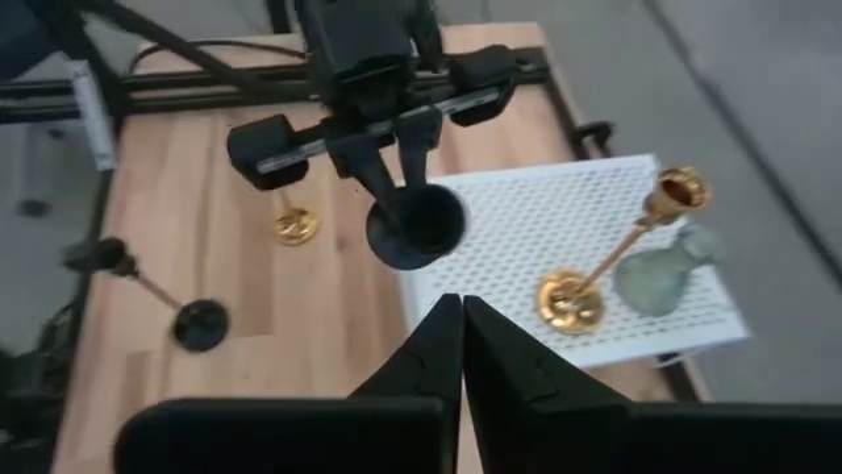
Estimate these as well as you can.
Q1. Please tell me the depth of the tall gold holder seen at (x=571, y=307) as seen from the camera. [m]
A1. 0.406 metres.

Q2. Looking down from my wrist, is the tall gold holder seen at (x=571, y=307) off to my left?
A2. No.

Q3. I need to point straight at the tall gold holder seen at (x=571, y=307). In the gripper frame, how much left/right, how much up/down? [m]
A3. 0.132 metres to the right, then 0.149 metres down.

